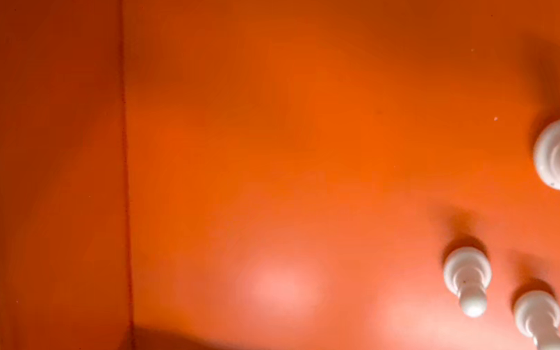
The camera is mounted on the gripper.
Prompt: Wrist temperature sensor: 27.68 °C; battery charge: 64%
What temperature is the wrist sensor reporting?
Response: 27.68 °C

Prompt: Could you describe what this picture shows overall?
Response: A smooth orange surface fills the view, with a dark line running down the left side and soft glare near the bottom. Three white, rounded pieces that look like pawns are on the right, two of them cut off by the edge of the photo.

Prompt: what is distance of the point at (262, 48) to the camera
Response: 143 mm.

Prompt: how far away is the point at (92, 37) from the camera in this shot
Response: 140 mm.

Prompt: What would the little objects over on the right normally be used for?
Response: They look like game pawns, which are normally used as playing pieces in a board game.

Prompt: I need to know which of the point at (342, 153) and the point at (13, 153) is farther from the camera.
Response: The point at (342, 153).

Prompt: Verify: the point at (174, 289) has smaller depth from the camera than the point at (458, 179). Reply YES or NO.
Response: NO.

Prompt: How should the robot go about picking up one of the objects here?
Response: It should grip one gently around its narrower part and lift slowly, without bumping its neighbours.

